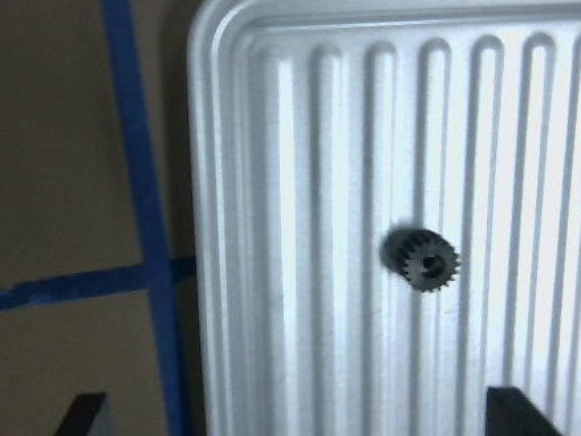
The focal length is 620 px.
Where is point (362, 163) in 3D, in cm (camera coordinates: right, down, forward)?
(2.7, -2.0, 23.0)

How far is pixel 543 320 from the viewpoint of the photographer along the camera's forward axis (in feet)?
0.858

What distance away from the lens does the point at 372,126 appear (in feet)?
0.745

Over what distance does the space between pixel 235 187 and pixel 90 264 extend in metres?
0.060

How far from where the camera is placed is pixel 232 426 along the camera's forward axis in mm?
244

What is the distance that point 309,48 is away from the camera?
0.215m

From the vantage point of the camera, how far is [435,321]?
25.2 centimetres

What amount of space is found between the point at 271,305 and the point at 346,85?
0.087 metres

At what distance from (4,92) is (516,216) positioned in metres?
0.195

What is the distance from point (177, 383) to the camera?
24.1 centimetres

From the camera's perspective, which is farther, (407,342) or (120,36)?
(407,342)

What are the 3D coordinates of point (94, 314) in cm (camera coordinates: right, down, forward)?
(-7.3, 3.6, 22.7)

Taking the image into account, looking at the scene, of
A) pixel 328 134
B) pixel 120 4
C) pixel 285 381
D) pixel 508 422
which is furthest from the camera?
pixel 285 381

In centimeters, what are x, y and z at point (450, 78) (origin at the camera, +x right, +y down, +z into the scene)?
(5.8, -5.1, 22.8)

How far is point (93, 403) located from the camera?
0.138m

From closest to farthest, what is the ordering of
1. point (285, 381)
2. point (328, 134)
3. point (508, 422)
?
1. point (508, 422)
2. point (328, 134)
3. point (285, 381)

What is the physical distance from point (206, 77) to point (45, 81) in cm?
5.5

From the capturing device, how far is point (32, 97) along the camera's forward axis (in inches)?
8.02

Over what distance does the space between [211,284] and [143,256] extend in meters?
0.027

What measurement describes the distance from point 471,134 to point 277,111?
0.074 metres

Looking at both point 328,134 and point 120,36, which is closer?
point 120,36

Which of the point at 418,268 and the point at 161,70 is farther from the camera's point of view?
the point at 418,268

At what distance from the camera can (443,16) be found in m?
0.222
